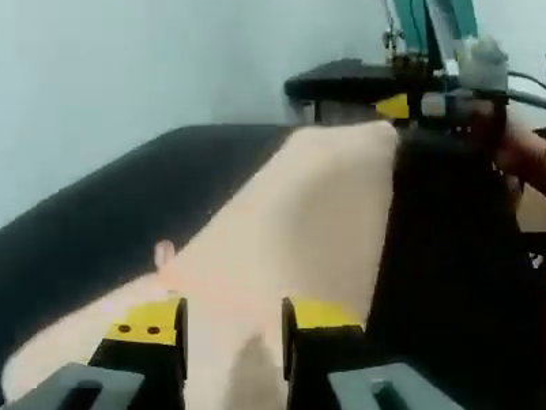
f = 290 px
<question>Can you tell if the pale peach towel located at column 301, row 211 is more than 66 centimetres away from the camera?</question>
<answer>no</answer>
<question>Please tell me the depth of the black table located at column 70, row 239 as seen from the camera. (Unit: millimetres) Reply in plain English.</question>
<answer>From the lens, the black table located at column 70, row 239 is about 290 millimetres away.</answer>
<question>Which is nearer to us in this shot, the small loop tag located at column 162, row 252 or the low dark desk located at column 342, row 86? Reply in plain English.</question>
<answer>Looking at the small loop tag located at column 162, row 252 and the low dark desk located at column 342, row 86, what sits nearer the lens is the small loop tag.</answer>
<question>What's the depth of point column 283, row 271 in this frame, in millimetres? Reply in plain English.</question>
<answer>Relative to the camera, point column 283, row 271 sits at a depth of 219 millimetres.</answer>
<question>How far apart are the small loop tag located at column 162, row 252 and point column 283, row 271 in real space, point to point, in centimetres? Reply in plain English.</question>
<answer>Point column 283, row 271 lies at a distance from the small loop tag located at column 162, row 252 of about 11.8 centimetres.</answer>
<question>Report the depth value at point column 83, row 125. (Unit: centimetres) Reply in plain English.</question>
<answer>From the lens, point column 83, row 125 is about 46.1 centimetres away.</answer>
